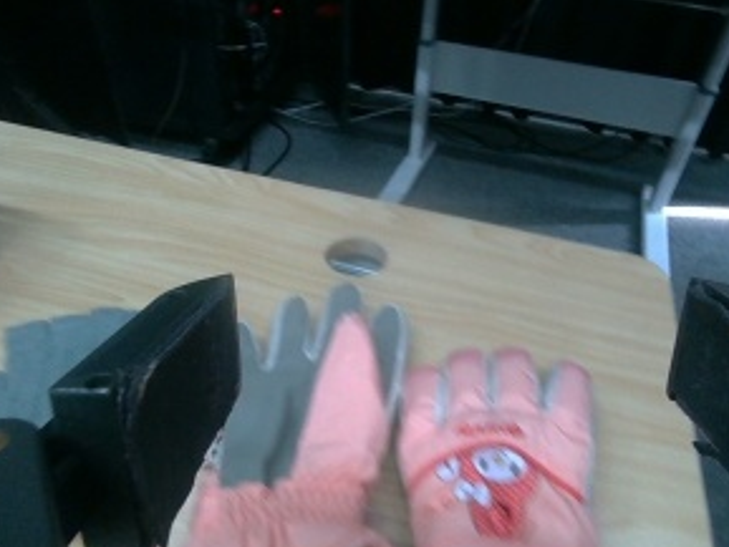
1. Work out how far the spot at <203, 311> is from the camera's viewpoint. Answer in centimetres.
I'd estimate 8.2 centimetres.
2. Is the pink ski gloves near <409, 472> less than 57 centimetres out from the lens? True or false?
True.
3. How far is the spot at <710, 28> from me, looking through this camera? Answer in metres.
About 1.406 metres.
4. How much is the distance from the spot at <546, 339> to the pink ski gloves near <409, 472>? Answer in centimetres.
16.1 centimetres
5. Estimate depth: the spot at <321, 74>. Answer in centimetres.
Roughly 197.7 centimetres from the viewpoint.
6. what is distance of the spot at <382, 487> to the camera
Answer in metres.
0.289 metres from the camera.
